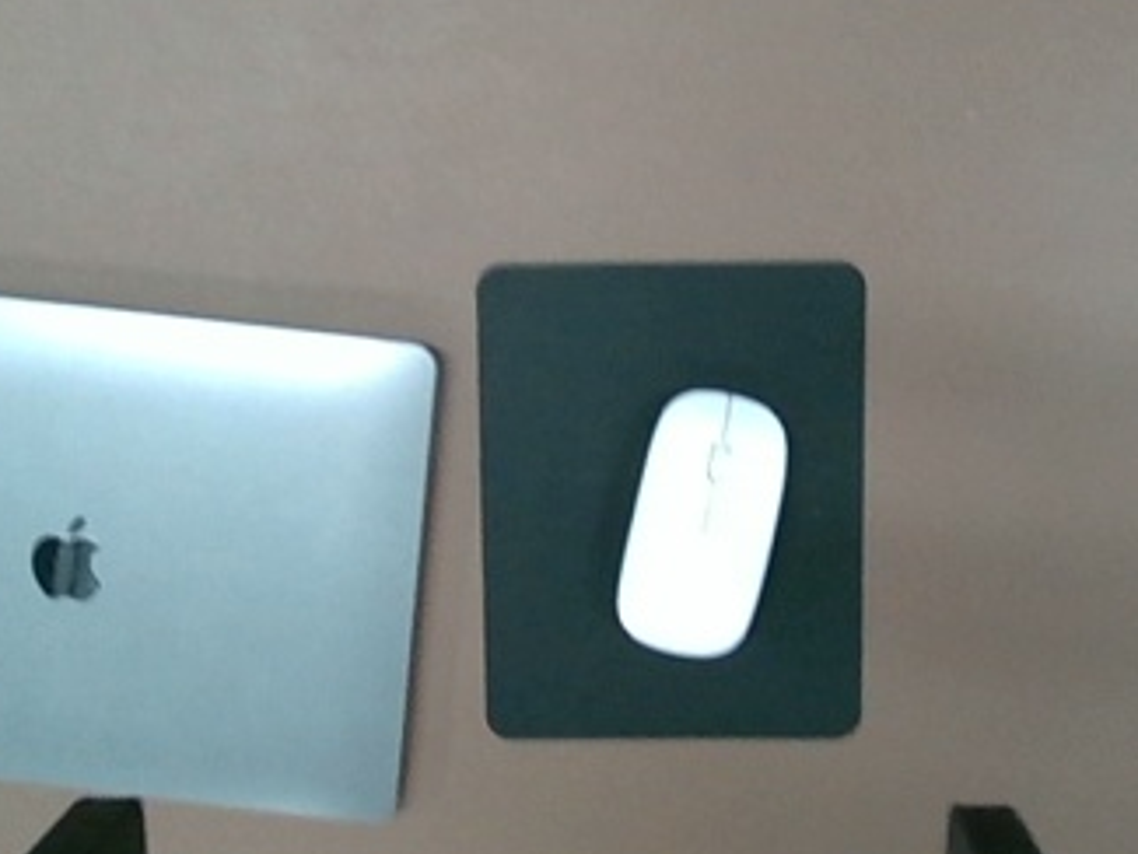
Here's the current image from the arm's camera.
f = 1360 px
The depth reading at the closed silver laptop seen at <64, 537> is 57.9 cm.
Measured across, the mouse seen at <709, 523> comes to 5.9 cm.
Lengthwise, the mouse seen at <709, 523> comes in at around 11.2 cm.
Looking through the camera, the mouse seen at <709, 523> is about 55.7 cm away.
